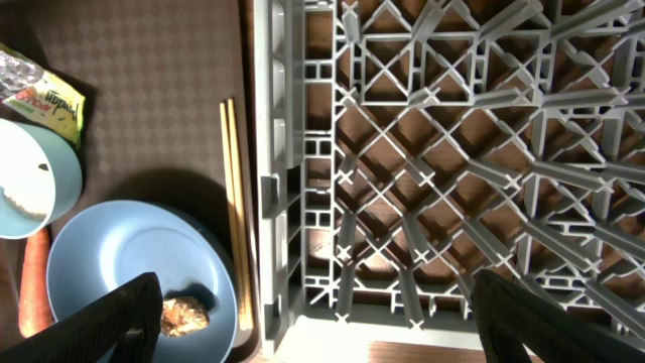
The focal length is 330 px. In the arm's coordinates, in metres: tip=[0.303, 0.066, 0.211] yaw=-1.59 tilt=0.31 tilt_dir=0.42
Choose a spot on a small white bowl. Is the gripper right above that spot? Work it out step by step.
Small white bowl: at (41, 147)
Spot straight below the gripper: (352, 183)
Offset right in the picture: about -0.290 m
Offset up in the picture: about 0.033 m
Picture right, in the arm's axes = (cos(yaw), sin(yaw)) = (cos(-1.59), sin(-1.59)) = (-0.019, -1.000)
Picture up, in the arm's axes = (-sin(yaw), cos(yaw)) = (1.000, -0.019)
Move = offset right * picture right + offset up * picture up = -0.290 * (-0.019, -1.000) + 0.033 * (1.000, -0.019) = (0.039, 0.289) m
Goal = tip + move = (0.303, 0.066) + (0.039, 0.289) = (0.342, 0.355) m
Distance to move = sqrt(0.039^2 + 0.289^2) = 0.292 m
Lined up (within 0.02 m)? 0.292 >= 0.02, so no
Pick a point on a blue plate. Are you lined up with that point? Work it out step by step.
Blue plate: at (128, 238)
Spot straight below the gripper: (352, 183)
Offset right in the picture: about -0.241 m
Offset up in the picture: about -0.066 m
Picture right, in the arm's axes = (cos(yaw), sin(yaw)) = (cos(-1.59), sin(-1.59)) = (-0.019, -1.000)
Picture up, in the arm's axes = (-sin(yaw), cos(yaw)) = (1.000, -0.019)
Move = offset right * picture right + offset up * picture up = -0.241 * (-0.019, -1.000) + (-0.066) * (1.000, -0.019) = (-0.061, 0.242) m
Goal = tip + move = (0.303, 0.066) + (-0.061, 0.242) = (0.242, 0.308) m
Distance to move = sqrt((-0.061)^2 + 0.242^2) = 0.250 m
Lined up (within 0.02 m)? 0.250 >= 0.02, so no
